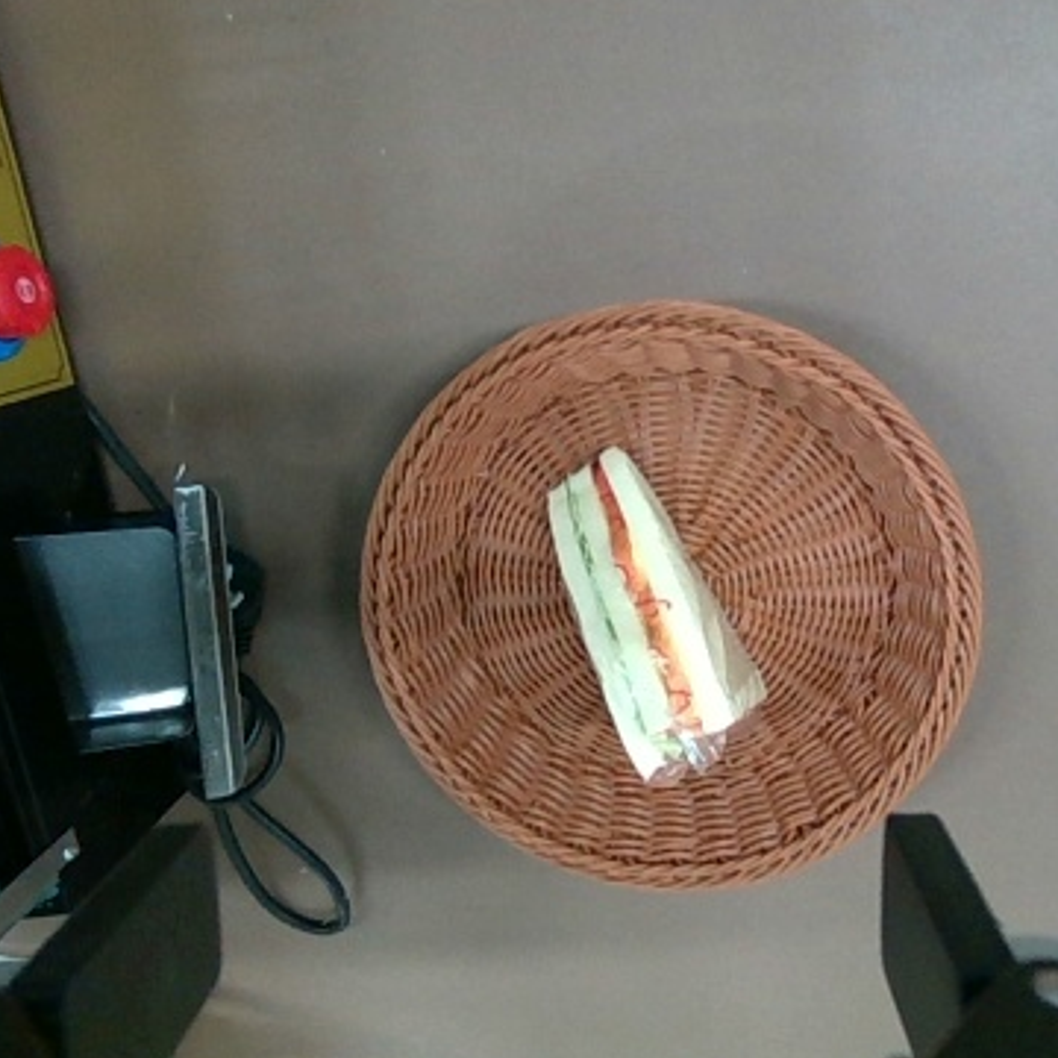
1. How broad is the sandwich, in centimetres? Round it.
6 cm
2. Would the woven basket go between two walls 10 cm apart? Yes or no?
no
